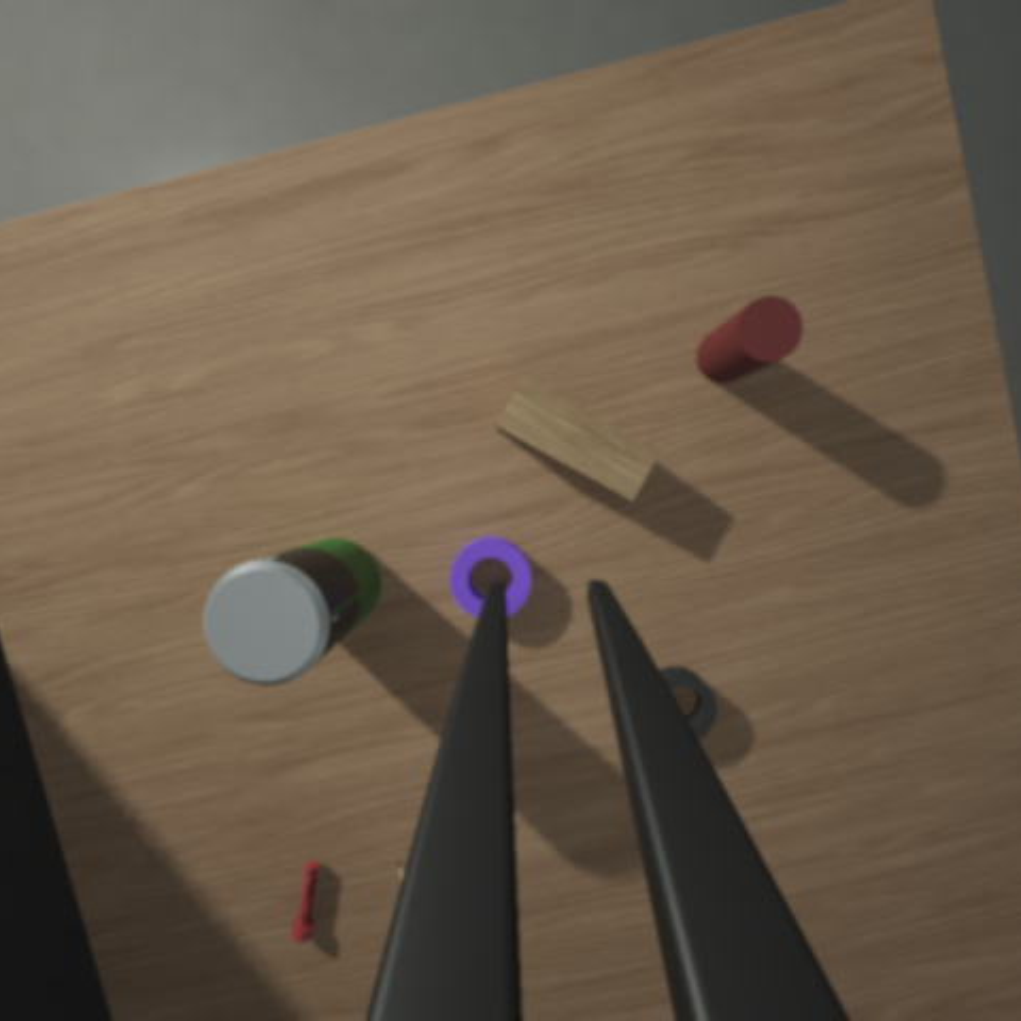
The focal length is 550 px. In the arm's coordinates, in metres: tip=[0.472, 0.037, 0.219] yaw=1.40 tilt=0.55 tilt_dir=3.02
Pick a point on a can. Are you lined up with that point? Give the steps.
Can: at (290, 609)
Where the gripper would land: (522, 511)
Offset right in the image ≈ -0.122 m
Offset up in the image ≈ -0.040 m
Image right, in the arm's axes = (cos(yaw), sin(yaw)) = (cos(1.40), sin(1.40)) = (0.170, 0.985)
Image up, in the arm's axes = (-sin(yaw), cos(yaw)) = (-0.985, 0.170)
Move = offset right × image right + offset up × image up = -0.122 × (0.170, 0.985) + (-0.040) × (-0.985, 0.170) = (0.019, -0.127) m
Goal = tip + move = (0.472, 0.037) + (0.019, -0.127) = (0.491, -0.090) m
Distance to move = √(0.019² + (-0.127)²) = 0.128 m
Lined up (within 0.02 m)? 0.128 ≥ 0.02, so no
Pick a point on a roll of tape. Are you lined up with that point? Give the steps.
Roll of tape: at (490, 547)
Where the gripper would land: (522, 511)
Offset right in the image ≈ -0.023 m
Offset up in the image ≈ -0.023 m
Image right, in the arm's axes = (cos(yaw), sin(yaw)) = (cos(1.40), sin(1.40)) = (0.170, 0.985)
Image up, in the arm's axes = (-sin(yaw), cos(yaw)) = (-0.985, 0.170)
Move = offset right × image right + offset up × image up = -0.023 × (0.170, 0.985) + (-0.023) × (-0.985, 0.170) = (0.019, -0.027) m
Goal = tip + move = (0.472, 0.037) + (0.019, -0.027) = (0.491, 0.010) m
Distance to move = √(0.019² + (-0.027)²) = 0.033 m
Lined up (within 0.02 m)? 0.033 ≥ 0.02, so no
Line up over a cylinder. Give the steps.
Cylinder: at (749, 339)
Where the gripper would land: (522, 511)
Offset right in the image ≈ 0.133 m
Offset up in the image ≈ 0.102 m
Image right, in the arm's axes = (cos(yaw), sin(yaw)) = (cos(1.40), sin(1.40)) = (0.170, 0.985)
Image up, in the arm's axes = (-sin(yaw), cos(yaw)) = (-0.985, 0.170)
Move = offset right × image right + offset up × image up = 0.133 × (0.170, 0.985) + 0.102 × (-0.985, 0.170) = (-0.078, 0.148) m
Goal = tip + move = (0.472, 0.037) + (-0.078, 0.148) = (0.394, 0.185) m
Distance to move = √((-0.078)² + 0.148²) = 0.167 m
Lined up already (within 0.02 m)? 0.167 ≥ 0.02, so no
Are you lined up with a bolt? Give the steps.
Bolt: at (307, 900)
Where the gripper would land: (522, 511)
Offset right in the image ≈ -0.165 m
Offset up in the image ≈ -0.282 m
Image right, in the arm's axes = (cos(yaw), sin(yaw)) = (cos(1.40), sin(1.40)) = (0.170, 0.985)
Image up, in the arm's axes = (-sin(yaw), cos(yaw)) = (-0.985, 0.170)
Move = offset right × image right + offset up × image up = -0.165 × (0.170, 0.985) + (-0.282) × (-0.985, 0.170) = (0.250, -0.210) m
Goal = tip + move = (0.472, 0.037) + (0.250, -0.210) = (0.722, -0.173) m
Distance to move = √(0.250² + (-0.210)²) = 0.326 m
Lined up (within 0.02 m)? 0.326 ≥ 0.02, so no
